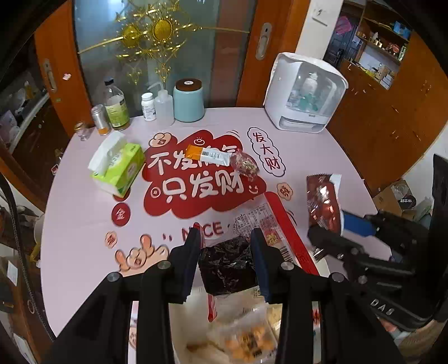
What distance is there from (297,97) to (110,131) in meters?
0.680

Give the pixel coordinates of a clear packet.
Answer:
[252,338]

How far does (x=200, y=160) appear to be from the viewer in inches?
18.87

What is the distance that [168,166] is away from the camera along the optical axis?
0.459 m

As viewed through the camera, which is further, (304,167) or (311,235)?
(304,167)

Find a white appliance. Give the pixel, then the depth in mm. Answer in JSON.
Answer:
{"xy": [304, 92], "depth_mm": 486}

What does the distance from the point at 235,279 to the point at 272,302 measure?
48 millimetres

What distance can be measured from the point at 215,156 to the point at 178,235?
0.771 feet

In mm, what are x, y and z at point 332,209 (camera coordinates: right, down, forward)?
(102, 18, 135)

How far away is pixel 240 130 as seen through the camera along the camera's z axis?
0.578 metres

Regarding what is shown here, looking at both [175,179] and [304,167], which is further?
[304,167]

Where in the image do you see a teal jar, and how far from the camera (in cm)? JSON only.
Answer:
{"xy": [189, 100], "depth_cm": 49.6}

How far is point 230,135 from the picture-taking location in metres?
0.556

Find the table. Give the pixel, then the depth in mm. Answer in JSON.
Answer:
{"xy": [83, 224], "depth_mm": 335}

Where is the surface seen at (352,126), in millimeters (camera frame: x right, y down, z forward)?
(1553, -756, 1520)

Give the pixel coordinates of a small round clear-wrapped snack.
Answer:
[245,165]

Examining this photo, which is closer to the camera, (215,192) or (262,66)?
(215,192)

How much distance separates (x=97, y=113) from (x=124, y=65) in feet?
0.644

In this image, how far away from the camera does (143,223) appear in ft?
1.202

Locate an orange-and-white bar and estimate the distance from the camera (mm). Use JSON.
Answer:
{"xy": [208, 154], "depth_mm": 473}

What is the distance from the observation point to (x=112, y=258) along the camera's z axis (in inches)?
12.22

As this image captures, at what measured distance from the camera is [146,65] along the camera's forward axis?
444 millimetres

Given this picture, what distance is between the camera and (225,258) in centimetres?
11.8
